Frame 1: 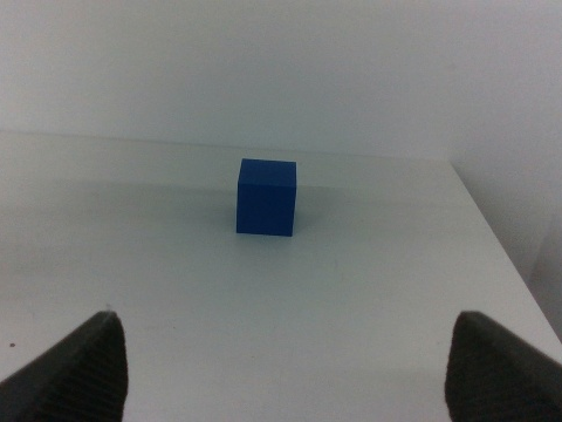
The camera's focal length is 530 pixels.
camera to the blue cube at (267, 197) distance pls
The camera is 45.6 centimetres from the blue cube at (267, 197).

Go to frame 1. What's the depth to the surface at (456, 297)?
42.3 centimetres from the camera.

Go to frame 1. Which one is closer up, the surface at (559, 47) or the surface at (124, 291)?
The nearer one is the surface at (124, 291).

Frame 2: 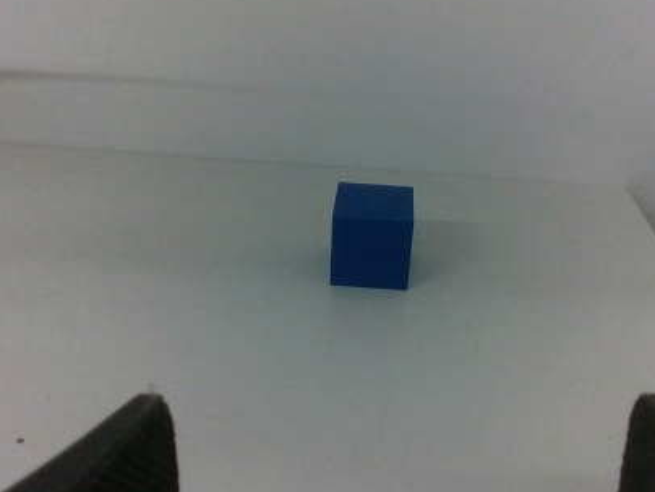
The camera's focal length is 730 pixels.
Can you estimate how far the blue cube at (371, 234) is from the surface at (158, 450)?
My estimate is 35.2 centimetres.

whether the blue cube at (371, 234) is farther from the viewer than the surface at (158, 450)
yes

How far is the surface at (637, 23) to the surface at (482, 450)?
39.7 centimetres

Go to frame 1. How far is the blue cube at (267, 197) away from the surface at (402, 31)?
approx 26.8 centimetres

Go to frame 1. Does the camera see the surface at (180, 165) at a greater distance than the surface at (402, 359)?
yes

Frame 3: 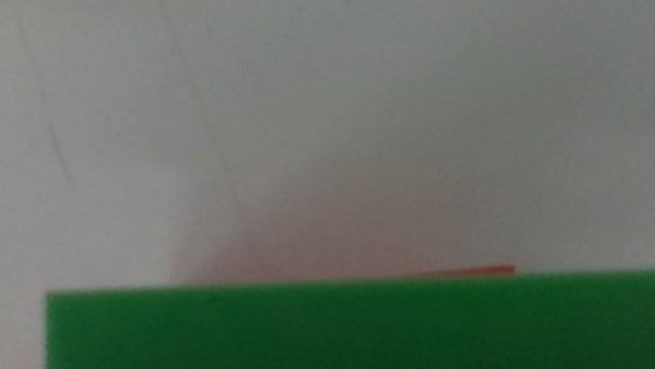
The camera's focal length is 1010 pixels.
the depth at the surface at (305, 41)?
That's 17.6 centimetres.

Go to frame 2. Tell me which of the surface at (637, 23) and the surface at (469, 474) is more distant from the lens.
The surface at (637, 23) is deeper.

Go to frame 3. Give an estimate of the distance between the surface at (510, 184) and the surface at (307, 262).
Approximately 3.8 centimetres.

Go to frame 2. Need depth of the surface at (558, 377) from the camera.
Roughly 40.3 centimetres from the viewpoint.

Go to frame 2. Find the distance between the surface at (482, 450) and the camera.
Close to 35.0 centimetres.

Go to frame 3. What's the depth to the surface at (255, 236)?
That's 17.3 centimetres.

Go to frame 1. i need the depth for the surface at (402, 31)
The surface at (402, 31) sits about 58.8 centimetres away.

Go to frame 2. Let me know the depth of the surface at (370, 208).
Somewhere near 46.1 centimetres.

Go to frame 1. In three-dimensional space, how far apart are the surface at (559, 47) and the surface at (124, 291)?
They're about 52.7 centimetres apart.

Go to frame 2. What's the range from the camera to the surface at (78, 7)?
I'd say 59.8 centimetres.

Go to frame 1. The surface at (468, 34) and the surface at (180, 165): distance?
Roughly 34.6 centimetres.

